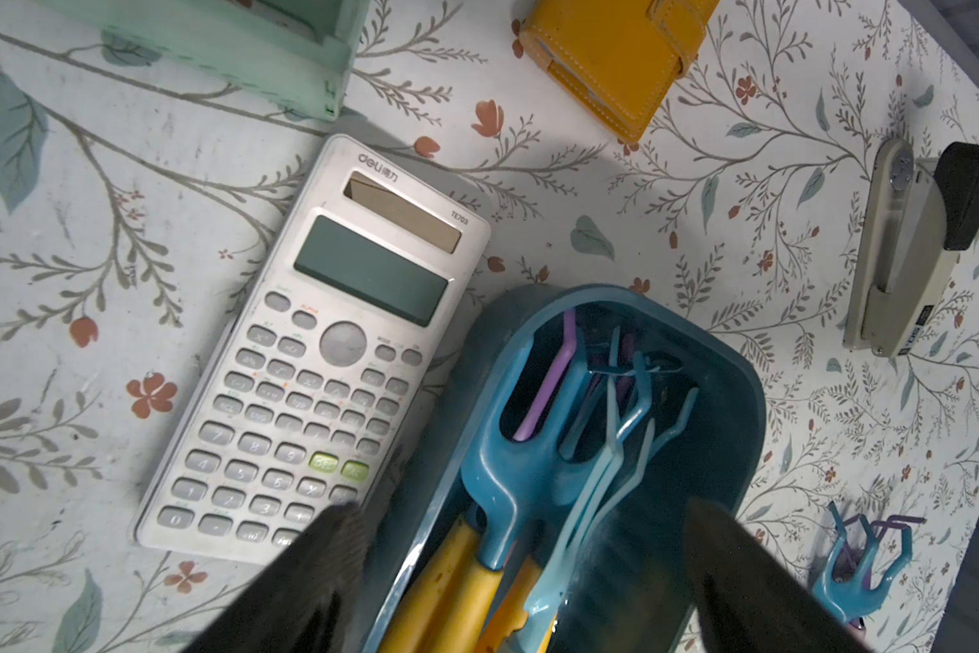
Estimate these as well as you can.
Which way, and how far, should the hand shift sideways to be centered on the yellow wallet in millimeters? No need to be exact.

45 to the right

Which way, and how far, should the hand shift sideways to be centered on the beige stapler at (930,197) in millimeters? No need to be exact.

283 to the right

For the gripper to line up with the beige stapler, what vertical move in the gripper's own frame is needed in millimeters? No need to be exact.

3 up

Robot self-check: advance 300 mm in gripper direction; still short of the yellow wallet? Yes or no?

no

